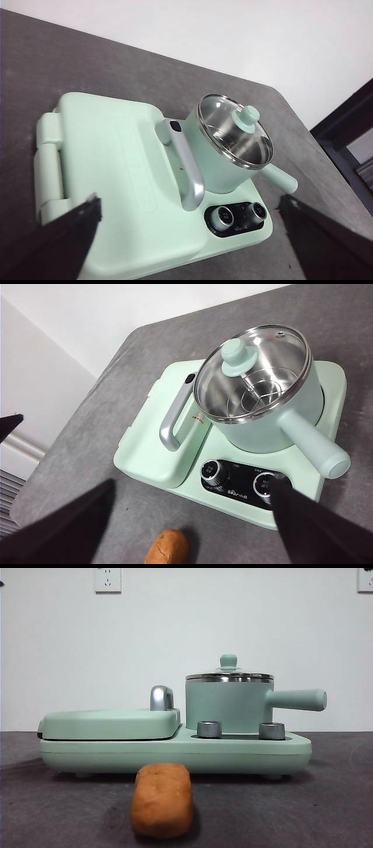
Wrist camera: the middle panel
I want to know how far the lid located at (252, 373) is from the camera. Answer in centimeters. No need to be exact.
The camera is 34 cm from the lid located at (252, 373).
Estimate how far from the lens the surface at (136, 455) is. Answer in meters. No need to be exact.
That's 0.46 m.
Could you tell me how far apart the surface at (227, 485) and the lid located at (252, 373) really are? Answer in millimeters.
They're about 154 mm apart.
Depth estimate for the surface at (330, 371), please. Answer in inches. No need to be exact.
Somewhere near 15 in.
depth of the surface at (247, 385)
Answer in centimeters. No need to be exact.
I'd say 36 cm.
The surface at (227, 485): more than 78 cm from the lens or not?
No
